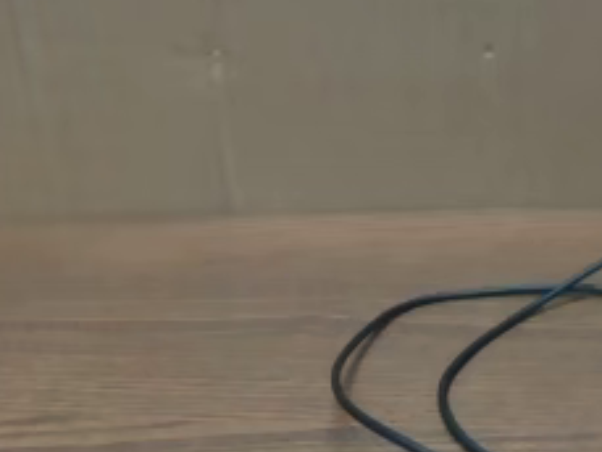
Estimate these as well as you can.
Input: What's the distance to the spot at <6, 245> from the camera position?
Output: approximately 64.2 cm
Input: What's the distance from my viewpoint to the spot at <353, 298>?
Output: approximately 51.9 cm
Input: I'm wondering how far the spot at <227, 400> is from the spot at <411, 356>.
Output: approximately 10.1 cm
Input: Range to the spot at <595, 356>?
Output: approximately 44.0 cm
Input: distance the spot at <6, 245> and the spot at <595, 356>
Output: approximately 42.8 cm
